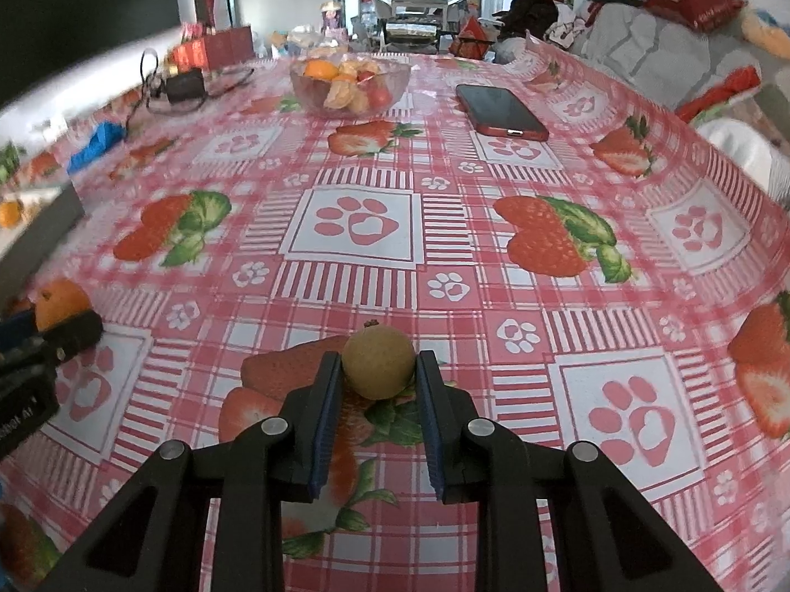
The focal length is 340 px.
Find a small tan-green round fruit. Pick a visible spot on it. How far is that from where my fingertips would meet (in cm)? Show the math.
Where the fingertips would meet: at (382, 368), depth ≈ 12.9 cm
Small tan-green round fruit: at (377, 354), depth ≈ 11.0 cm
Forward = object depth - fingertip depth = 11.0 - 12.9 = -1.9 cm
Right of the fingertips ≈ -0.2 cm
Down from the fingertips ≈ -1.0 cm
Distance = √(forward² + right² + down²) = √((-1.9)² + (-0.2)² + (-1.0)²) = 2.2 cm
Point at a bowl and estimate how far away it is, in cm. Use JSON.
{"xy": [340, 98], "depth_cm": 28.9}
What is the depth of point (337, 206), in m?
0.204
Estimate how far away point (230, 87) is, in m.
0.467
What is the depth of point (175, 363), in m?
0.128
